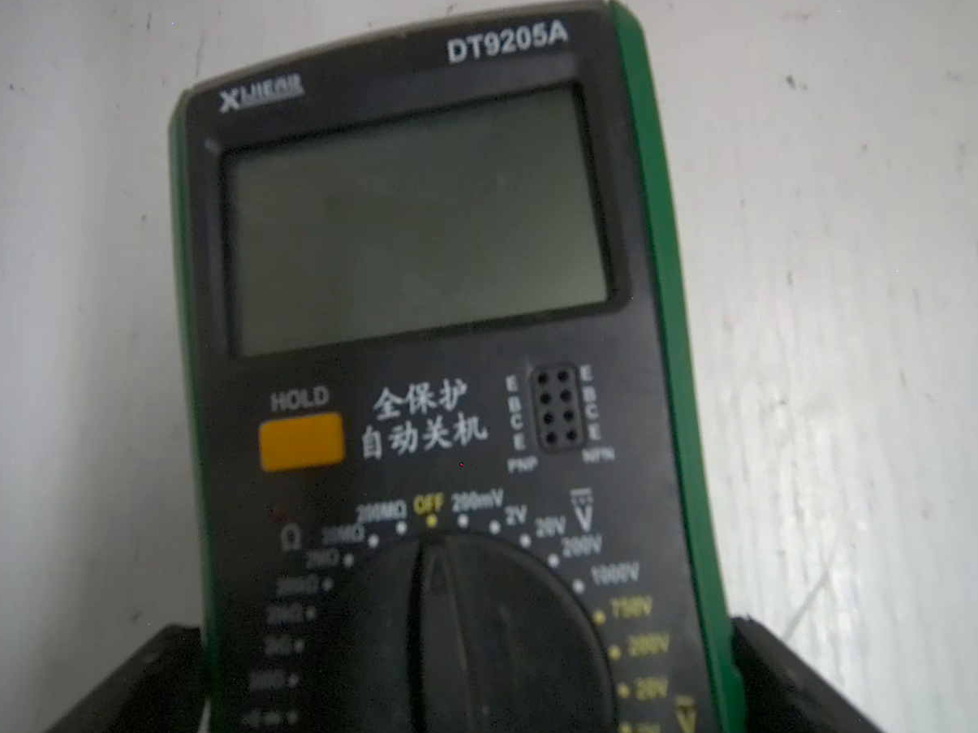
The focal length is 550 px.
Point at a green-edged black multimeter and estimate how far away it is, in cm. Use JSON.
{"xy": [416, 222], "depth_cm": 9.0}
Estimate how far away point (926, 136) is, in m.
0.10
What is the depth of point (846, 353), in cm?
10.0
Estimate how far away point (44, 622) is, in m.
0.12
